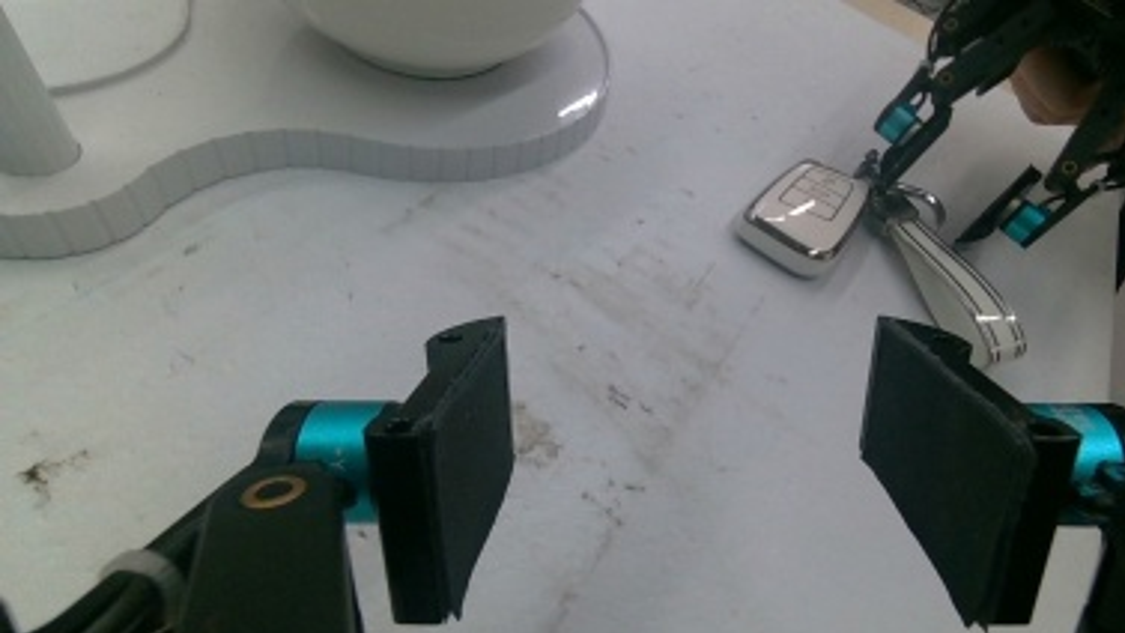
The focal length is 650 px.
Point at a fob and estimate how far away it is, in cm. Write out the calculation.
Position in the image: (807, 216)
Endpoints: (765, 189), (844, 237)
Apparent size = sqrt((844 - 765)^2 + (237 - 189)^2) = 92 px
Real size ≈ 3.8 cm
Depth = focal length * real size / apparent size = 650 * 3.8 / 92 = 26.8 cm
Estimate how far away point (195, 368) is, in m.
0.175
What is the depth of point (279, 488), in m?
0.070
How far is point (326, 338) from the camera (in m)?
0.191
